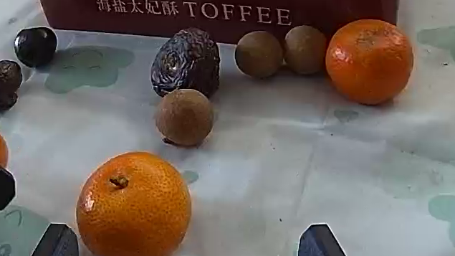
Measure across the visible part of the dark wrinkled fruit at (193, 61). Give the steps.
Physical size: about 3.2 cm
Edge pixels: (154, 61), (219, 62)
Apparent size = sqrt((219 - 154)^2 + (62 - 61)^2) = 65 px
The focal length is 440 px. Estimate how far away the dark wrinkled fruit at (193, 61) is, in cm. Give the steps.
Distance from the camera = focal length * physical size / apparent size = 440 * 3.2 / 65 = 21.7 cm
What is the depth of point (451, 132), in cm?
16.9
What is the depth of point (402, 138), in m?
0.17
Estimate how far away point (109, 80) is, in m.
0.24
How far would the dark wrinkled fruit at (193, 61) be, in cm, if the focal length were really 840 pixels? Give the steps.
Distance from the camera = focal length * physical size / apparent size = 840 * 3.2 / 65 = 41.4 cm
